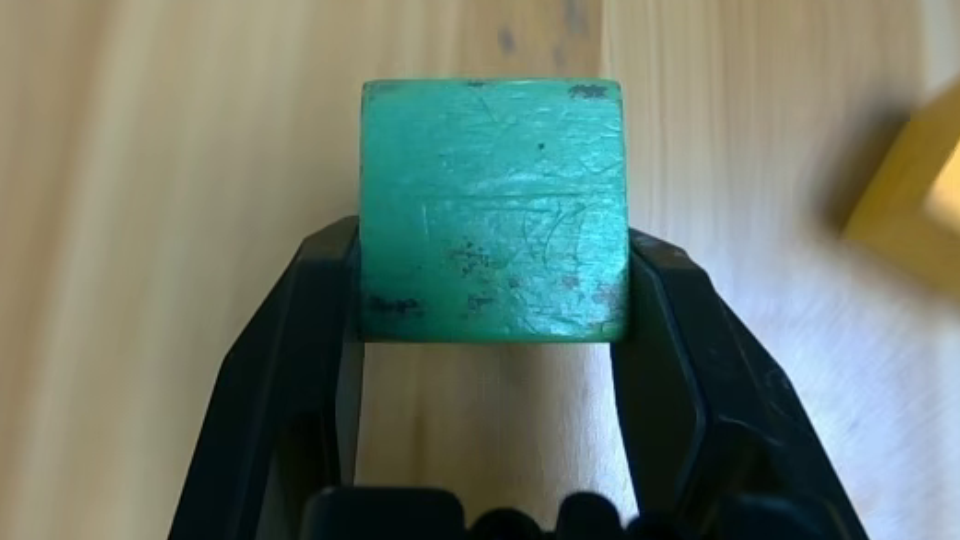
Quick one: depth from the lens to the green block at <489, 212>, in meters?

0.105 m

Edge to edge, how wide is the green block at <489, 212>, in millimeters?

39 mm

